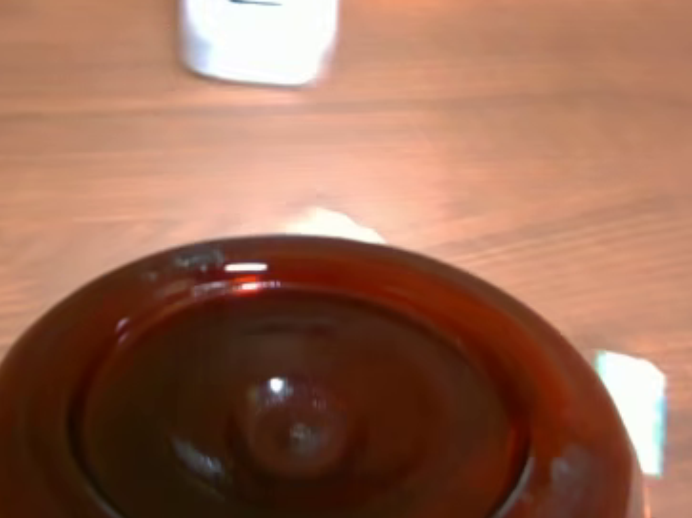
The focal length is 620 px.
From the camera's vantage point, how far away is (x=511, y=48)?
1.779 ft

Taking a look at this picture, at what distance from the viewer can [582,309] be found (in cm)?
50.4

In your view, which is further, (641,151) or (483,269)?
(641,151)

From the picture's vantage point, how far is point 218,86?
1.558 ft

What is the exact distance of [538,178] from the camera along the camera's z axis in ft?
1.707

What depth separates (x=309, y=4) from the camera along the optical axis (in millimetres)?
432

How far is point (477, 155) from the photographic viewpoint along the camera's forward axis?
512mm

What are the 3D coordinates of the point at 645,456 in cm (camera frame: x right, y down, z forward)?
(22.5, 14.9, 48.9)

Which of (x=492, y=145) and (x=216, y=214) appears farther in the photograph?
(x=492, y=145)

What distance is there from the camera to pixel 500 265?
0.496 m

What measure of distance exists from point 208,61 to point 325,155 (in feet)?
0.368

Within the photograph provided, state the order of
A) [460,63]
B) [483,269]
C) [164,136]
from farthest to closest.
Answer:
[460,63] > [483,269] > [164,136]

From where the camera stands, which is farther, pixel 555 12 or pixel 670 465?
pixel 555 12

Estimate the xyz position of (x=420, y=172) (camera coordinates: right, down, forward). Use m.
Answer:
(0.058, -0.069, 0.498)

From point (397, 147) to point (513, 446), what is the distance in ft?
1.414

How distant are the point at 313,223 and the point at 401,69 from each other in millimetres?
154

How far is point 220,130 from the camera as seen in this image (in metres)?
0.468

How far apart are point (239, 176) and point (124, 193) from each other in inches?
3.36

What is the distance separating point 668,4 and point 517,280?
0.312 metres

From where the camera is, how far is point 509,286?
0.494 m

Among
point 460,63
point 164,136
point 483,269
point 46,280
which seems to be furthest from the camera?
point 460,63

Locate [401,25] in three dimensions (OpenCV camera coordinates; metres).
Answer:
(0.045, -0.196, 0.523)

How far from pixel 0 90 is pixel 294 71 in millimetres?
220
